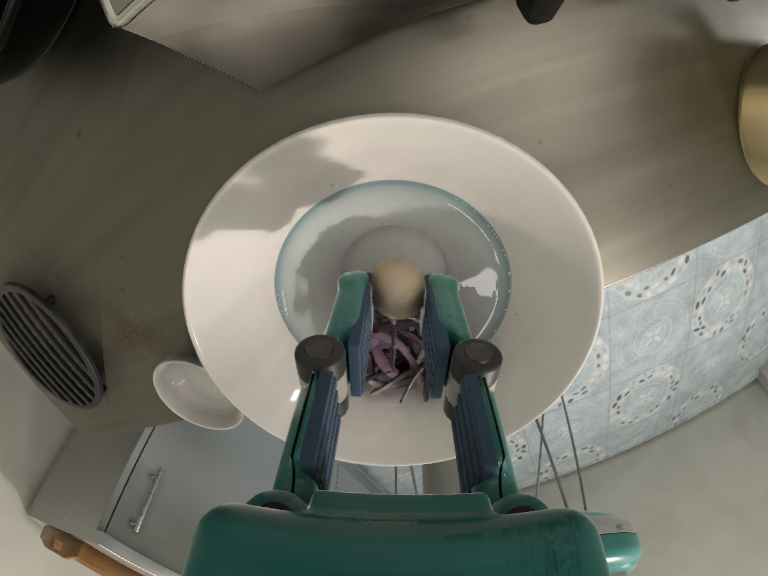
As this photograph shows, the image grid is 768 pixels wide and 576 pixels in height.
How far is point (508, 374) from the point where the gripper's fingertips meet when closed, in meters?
0.091

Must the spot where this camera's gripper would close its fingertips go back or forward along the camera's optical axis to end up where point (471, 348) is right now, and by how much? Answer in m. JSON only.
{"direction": "back", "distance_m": 0.034}

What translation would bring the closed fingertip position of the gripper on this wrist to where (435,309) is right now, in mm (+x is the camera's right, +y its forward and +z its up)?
(12, -15, 5)

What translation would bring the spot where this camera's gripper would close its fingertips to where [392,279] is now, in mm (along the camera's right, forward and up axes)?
(-2, -5, 15)

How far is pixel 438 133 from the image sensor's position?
0.357ft

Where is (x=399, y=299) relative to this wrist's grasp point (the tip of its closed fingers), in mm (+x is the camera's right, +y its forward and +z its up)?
(0, -5, 8)

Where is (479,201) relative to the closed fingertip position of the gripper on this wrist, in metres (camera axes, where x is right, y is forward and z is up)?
(0.037, 0.017, 0.050)

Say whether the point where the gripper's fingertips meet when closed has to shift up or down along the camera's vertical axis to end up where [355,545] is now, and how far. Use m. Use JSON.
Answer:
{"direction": "down", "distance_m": 0.026}

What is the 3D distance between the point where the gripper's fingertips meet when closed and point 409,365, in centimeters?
7.4

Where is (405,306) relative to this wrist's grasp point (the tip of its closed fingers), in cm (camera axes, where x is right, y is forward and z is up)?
(0.3, -0.3, 0.5)

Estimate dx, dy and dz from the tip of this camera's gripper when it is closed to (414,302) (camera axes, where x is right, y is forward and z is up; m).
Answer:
(0.006, -0.003, 0.007)

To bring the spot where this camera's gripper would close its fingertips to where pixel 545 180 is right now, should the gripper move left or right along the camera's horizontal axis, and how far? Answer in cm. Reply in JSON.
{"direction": "right", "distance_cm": 5.0}

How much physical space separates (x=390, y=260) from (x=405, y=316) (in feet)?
0.072

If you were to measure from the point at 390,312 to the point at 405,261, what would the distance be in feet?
0.066

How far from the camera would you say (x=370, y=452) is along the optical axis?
20.2cm

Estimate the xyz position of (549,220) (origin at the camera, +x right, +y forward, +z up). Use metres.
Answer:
(0.065, 0.131, 0.027)

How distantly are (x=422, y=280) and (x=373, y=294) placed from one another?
1.9cm

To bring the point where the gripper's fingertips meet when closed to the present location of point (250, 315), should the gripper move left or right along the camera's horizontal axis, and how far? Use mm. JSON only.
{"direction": "left", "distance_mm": 74}

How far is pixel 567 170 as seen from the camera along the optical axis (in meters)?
0.189

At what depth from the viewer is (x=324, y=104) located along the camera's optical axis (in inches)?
6.90
